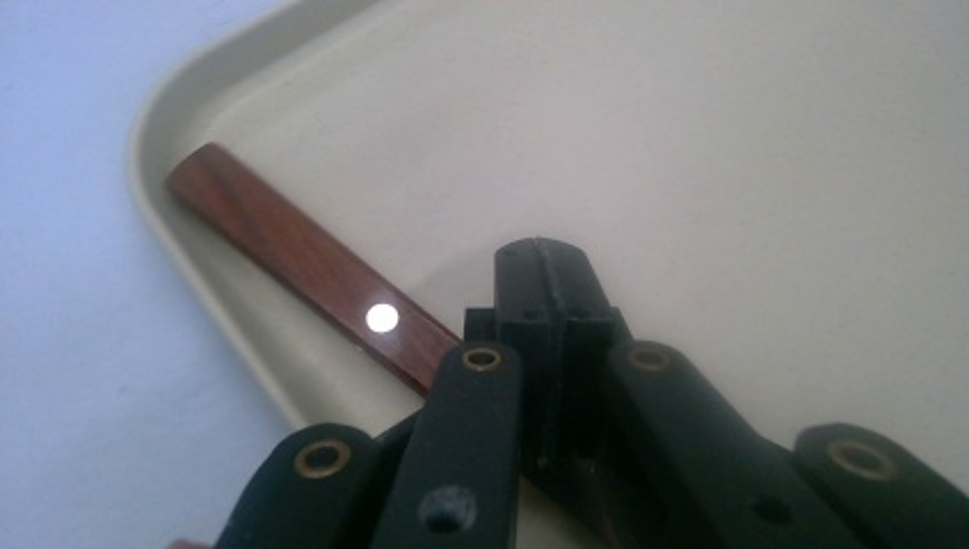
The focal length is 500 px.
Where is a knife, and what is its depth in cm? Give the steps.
Pixel: (309, 266)
Edges: (292, 290), (334, 238)
Span in the image = sqrt((334 - 292)^2 + (290 - 238)^2) = 67 px
True span: about 1.4 cm
Distance from the camera = focal length * true span / span in the image = 500 * 1.4 / 67 = 10.4 cm
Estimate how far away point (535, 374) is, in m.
0.080
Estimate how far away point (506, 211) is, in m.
0.122
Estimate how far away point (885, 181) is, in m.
0.130
